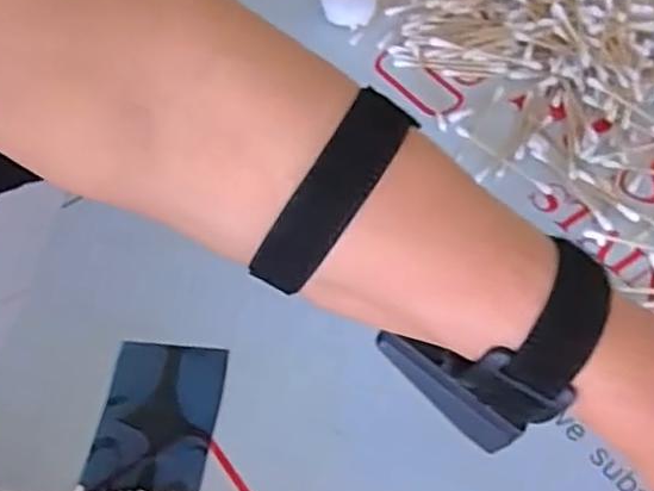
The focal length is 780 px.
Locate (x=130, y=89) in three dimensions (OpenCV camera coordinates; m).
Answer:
(-0.060, -0.047, 0.235)

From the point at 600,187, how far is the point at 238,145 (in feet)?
0.908

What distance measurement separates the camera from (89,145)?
0.247m

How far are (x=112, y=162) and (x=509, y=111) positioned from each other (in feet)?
1.001

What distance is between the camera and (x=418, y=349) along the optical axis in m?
0.320

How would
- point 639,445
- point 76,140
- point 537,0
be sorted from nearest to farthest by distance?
point 76,140 < point 639,445 < point 537,0

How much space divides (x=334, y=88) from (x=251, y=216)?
0.050m

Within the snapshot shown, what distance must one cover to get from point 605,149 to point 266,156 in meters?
0.290

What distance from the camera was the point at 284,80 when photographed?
0.825ft

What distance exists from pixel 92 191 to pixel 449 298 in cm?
12.8

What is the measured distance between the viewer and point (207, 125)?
24.3cm

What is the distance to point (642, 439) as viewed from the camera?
27.2cm

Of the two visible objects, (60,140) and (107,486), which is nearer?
(60,140)

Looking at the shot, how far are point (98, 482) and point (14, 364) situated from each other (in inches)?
25.73

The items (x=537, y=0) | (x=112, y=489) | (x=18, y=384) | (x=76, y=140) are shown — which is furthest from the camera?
(x=18, y=384)

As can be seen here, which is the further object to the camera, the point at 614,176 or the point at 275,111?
the point at 614,176

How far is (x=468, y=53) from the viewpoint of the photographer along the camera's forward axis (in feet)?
1.681

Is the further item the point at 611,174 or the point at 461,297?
the point at 611,174

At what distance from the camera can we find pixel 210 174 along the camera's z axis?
252mm

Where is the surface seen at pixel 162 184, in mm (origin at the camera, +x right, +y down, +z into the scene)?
(-55, -20, 257)

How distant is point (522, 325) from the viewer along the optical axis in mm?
267

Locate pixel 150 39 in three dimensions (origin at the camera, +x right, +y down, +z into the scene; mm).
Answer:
(-53, -61, 231)

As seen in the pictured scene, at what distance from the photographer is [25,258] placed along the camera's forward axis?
984 millimetres
